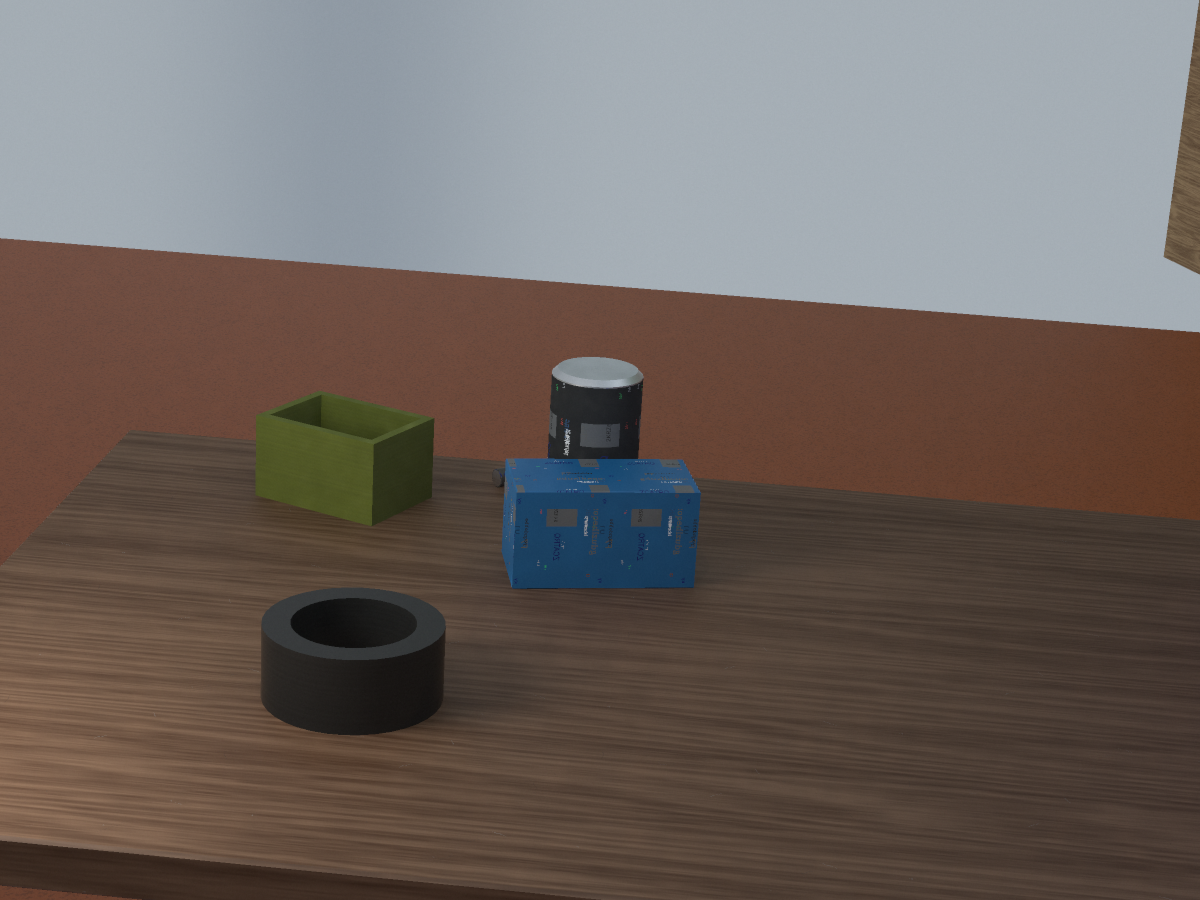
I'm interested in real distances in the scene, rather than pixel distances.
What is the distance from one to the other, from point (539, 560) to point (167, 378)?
368.6 centimetres

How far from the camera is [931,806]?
4.221ft

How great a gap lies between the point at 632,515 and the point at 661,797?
12.30 inches

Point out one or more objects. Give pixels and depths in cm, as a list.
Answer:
- box [600, 523]: 155.1 cm

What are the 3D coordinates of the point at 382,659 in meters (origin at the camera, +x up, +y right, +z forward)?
(-0.122, -0.126, 1.320)

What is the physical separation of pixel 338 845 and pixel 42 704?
0.24 m

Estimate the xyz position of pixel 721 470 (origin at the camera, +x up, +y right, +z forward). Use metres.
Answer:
(-0.043, 0.252, 4.724)

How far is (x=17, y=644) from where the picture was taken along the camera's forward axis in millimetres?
1426

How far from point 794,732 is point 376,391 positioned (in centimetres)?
380.1

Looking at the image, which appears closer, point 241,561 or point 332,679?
point 332,679

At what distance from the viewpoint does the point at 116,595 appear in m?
1.51

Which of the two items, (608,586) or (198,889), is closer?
(198,889)

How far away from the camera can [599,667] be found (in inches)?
56.77

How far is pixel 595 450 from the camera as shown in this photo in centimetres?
162.7

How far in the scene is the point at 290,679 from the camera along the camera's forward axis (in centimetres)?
133.1

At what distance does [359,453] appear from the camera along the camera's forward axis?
5.395ft

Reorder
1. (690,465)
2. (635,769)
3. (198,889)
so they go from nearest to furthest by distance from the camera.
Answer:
(198,889) → (635,769) → (690,465)

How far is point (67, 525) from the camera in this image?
5.328 ft
